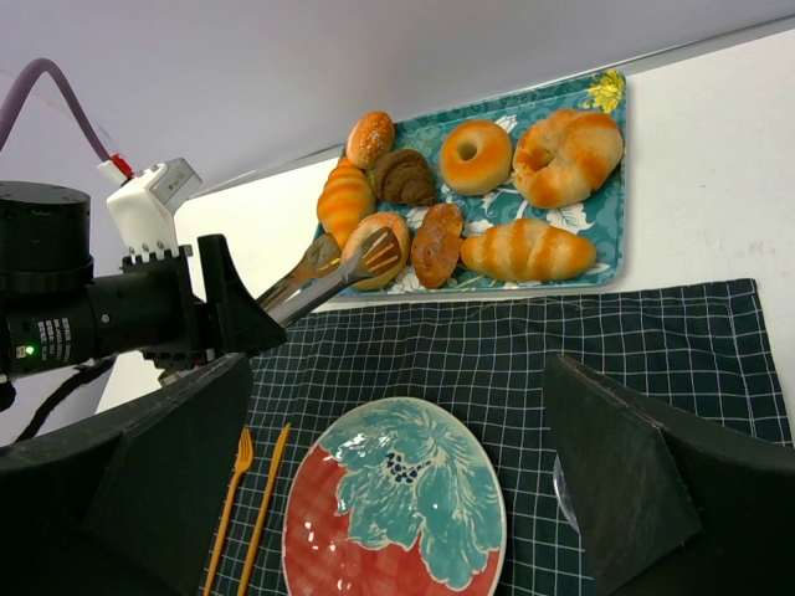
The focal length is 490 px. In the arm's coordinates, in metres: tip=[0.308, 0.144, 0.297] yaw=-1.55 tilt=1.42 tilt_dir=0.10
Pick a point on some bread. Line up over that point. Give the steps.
Bread: pixel (476, 155)
Spot straight below the gripper: (585, 496)
Error right in the picture ≈ -0.040 m
Error up in the picture ≈ 0.346 m
Picture right, in the arm's axes = (cos(yaw), sin(yaw)) = (cos(-1.55), sin(-1.55)) = (0.021, -1.000)
Picture up, in the arm's axes = (-sin(yaw), cos(yaw)) = (1.000, 0.021)
Move = error right · picture right + error up · picture up = -0.040 · (0.021, -1.000) + 0.346 · (1.000, 0.021) = (0.345, 0.047) m
New position = tip + move = (0.308, 0.144) + (0.345, 0.047) = (0.653, 0.191) m
Distance to move = √(0.345² + 0.047²) = 0.348 m
Lined up before moving (within 0.02 m)? 0.348 ≥ 0.02, so no
